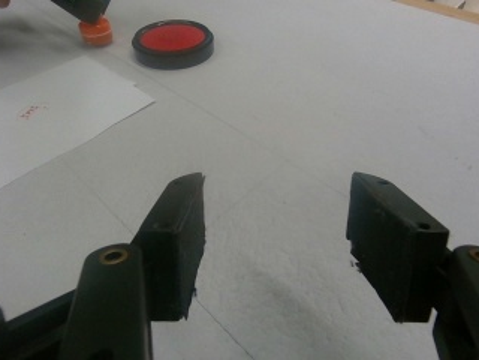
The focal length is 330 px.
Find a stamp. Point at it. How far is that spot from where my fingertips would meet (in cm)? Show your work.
Where the fingertips would meet: at (273, 198), depth ≈ 11.2 cm
Stamp: at (93, 30), depth ≈ 27.7 cm
Ahead = object depth - fingertip depth = 27.7 - 11.2 = 16.5 cm
Right of the fingertips ≈ -14.1 cm
Down from the fingertips ≈ -13.4 cm
Distance = √(ahead² + right² + down²) = √(16.5² + (-14.1)² + (-13.4)²) = 25.5 cm
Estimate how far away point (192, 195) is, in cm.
8.8
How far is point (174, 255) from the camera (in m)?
0.071
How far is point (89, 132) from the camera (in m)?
0.209
